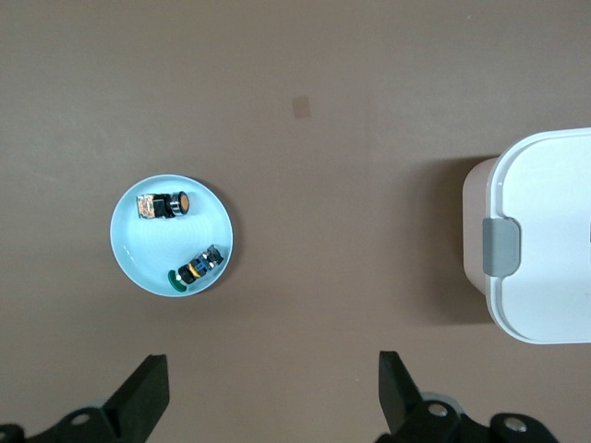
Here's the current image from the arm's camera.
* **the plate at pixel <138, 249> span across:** 0.186m.
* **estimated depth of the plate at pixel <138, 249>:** 0.551m.
